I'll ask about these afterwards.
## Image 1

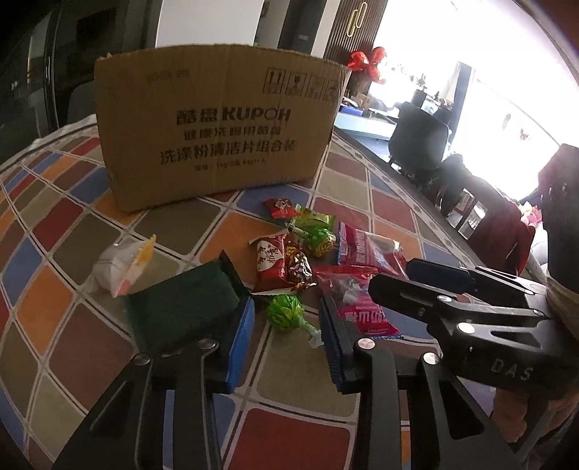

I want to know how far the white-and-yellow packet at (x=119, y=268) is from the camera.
It's roughly 0.109 metres from the lens.

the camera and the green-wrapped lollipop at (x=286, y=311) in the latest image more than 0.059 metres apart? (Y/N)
Y

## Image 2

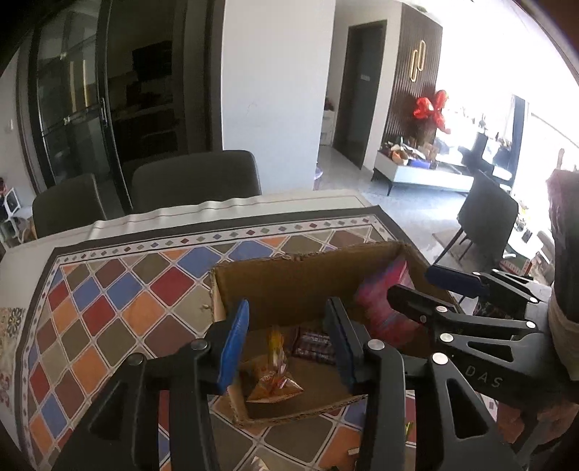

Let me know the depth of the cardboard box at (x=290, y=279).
It's roughly 0.240 metres from the lens.

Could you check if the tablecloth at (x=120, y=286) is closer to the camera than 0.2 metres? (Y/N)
N

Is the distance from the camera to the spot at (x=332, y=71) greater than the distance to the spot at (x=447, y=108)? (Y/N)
Y

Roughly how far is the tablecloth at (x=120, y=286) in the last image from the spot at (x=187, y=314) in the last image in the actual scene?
Around 0.167 metres.

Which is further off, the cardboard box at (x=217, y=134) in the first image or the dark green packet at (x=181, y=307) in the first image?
Farther: the cardboard box

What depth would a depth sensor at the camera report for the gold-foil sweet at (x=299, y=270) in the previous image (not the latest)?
Maybe 0.160 metres.

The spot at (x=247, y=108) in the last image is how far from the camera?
1.043 metres or so.

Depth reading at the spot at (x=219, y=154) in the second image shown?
0.559 metres, roughly.

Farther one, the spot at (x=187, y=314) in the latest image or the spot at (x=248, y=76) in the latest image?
The spot at (x=248, y=76) in the latest image, it's more distant.

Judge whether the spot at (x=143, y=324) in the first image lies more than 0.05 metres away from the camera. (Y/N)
Y

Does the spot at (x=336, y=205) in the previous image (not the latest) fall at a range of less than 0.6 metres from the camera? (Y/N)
Y

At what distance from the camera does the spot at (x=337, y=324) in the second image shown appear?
0.096 metres, roughly.

